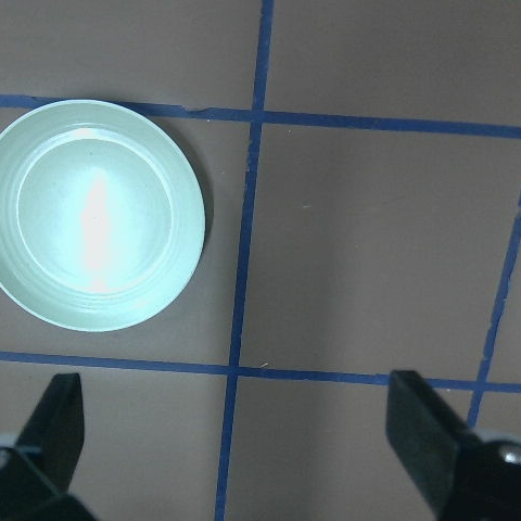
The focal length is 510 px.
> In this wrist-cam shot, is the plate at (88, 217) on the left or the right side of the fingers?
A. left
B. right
A.
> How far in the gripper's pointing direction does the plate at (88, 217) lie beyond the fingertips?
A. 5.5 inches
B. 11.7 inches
B.
